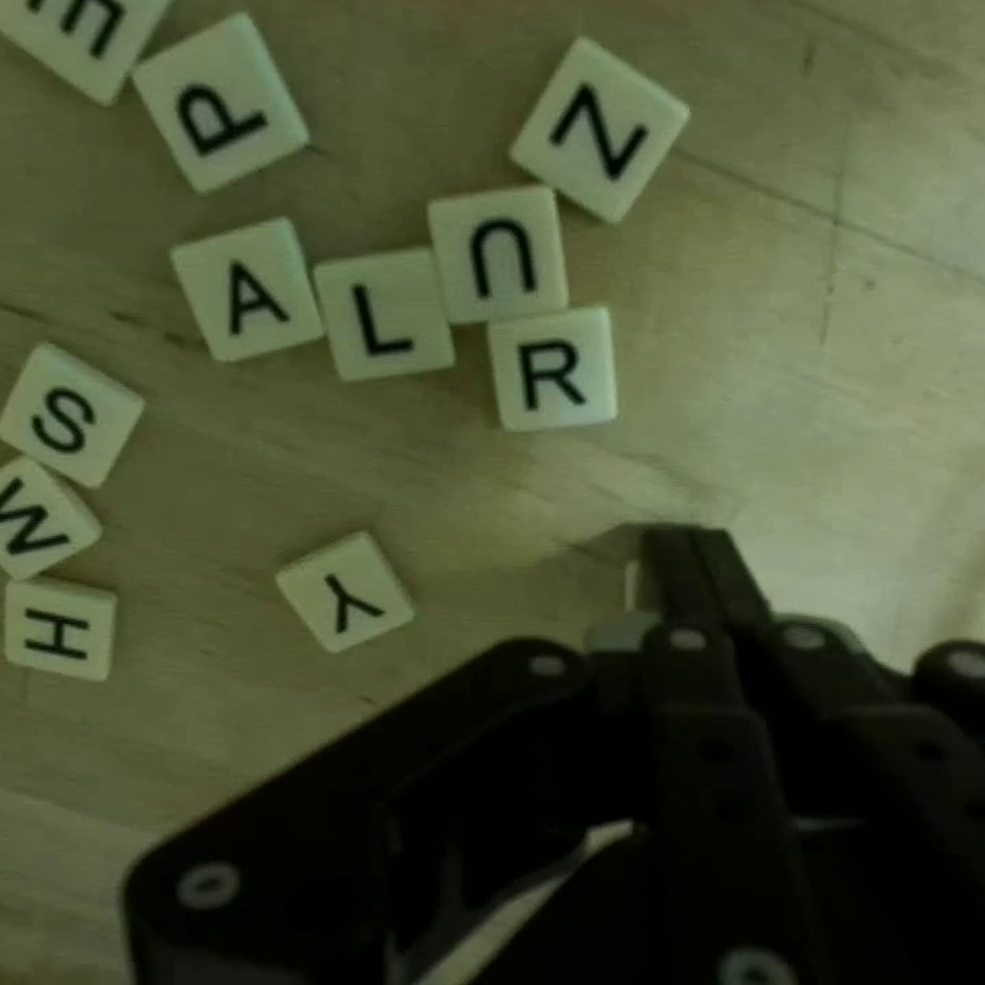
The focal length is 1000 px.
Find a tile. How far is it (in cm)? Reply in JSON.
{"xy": [605, 125], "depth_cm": 13.9}
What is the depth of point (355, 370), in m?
0.157
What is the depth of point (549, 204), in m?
0.144
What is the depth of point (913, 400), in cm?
16.0
